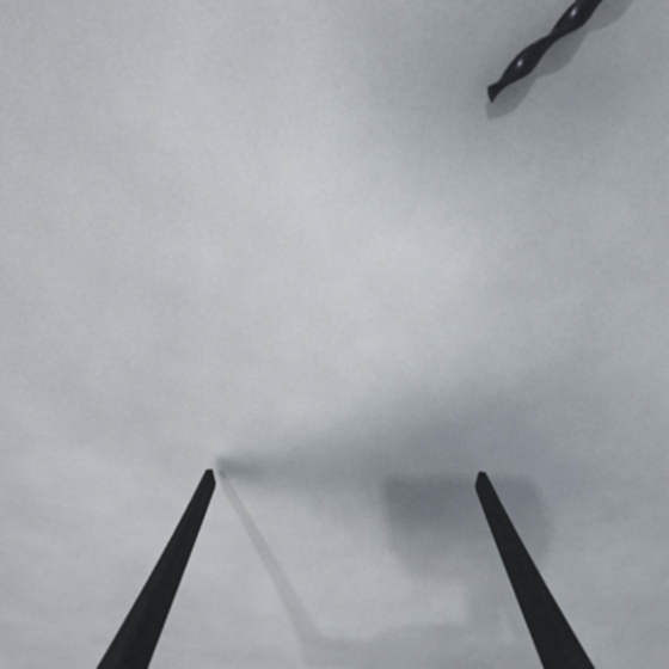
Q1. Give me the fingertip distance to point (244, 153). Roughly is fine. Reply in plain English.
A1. Right now, point (244, 153) is 103 mm from the gripper tips.

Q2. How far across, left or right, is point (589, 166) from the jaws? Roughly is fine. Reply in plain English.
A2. Seen from the wrist camera, point (589, 166) is offset from the fingertips by 55 mm to the right.

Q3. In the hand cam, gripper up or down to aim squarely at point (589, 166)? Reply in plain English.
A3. From the wrist cam's viewpoint, getting the tool on point (589, 166) means going up.

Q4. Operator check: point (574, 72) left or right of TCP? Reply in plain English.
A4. For alignment with point (574, 72), the direction of travel is right.

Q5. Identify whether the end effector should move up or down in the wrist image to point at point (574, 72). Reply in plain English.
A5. To point right at point (574, 72), the image-frame shift for the gripper is up.

